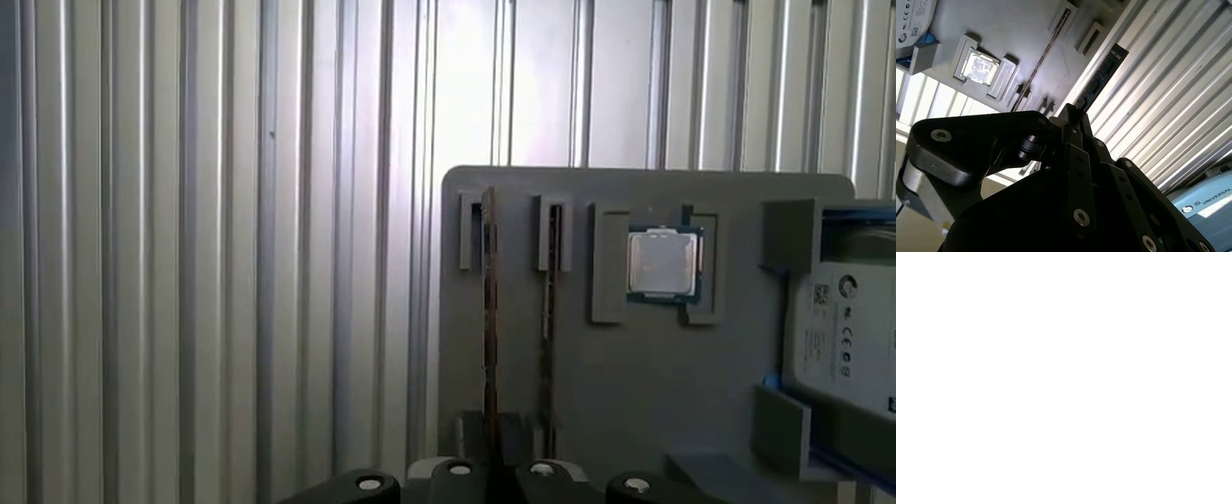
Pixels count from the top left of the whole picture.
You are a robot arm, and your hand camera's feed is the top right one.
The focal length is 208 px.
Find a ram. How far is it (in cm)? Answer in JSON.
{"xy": [1105, 71], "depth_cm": 13.5}
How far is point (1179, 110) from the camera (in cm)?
28.5
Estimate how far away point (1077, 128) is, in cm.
12.6
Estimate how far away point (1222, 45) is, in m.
0.242
